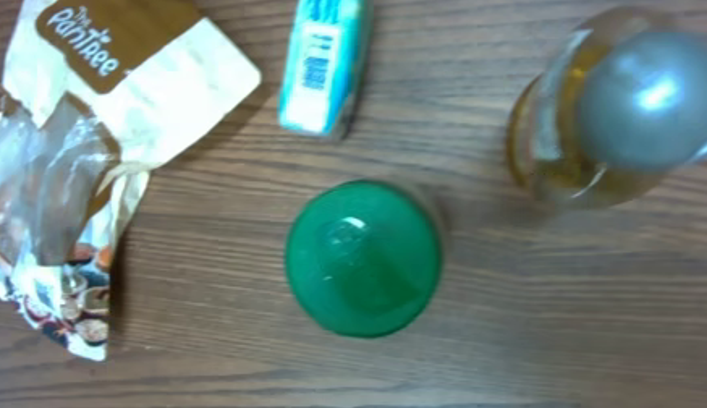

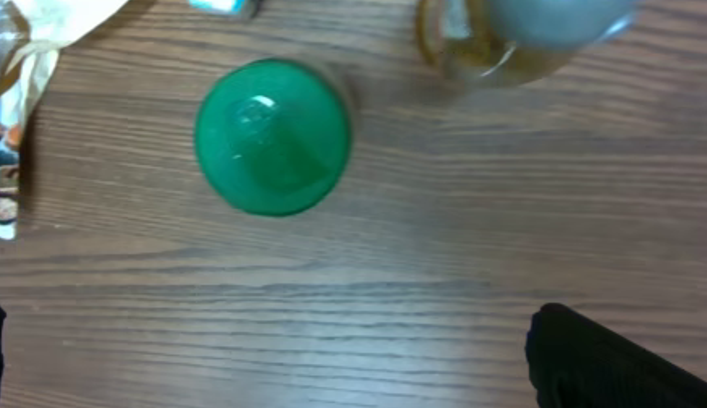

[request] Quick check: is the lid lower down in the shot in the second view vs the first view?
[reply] No
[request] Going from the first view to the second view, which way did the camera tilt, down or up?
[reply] Down
